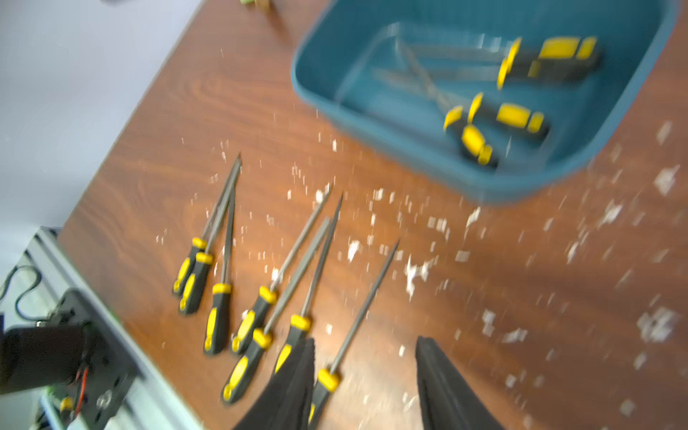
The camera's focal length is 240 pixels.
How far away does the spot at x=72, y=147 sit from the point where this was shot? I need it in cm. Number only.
45.5
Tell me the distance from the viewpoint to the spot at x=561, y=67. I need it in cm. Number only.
18.7
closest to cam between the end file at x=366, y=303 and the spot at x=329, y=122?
end file at x=366, y=303
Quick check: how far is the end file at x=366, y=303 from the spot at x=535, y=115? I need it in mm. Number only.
203
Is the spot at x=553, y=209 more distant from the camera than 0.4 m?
No
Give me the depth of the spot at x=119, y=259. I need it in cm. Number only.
35.4
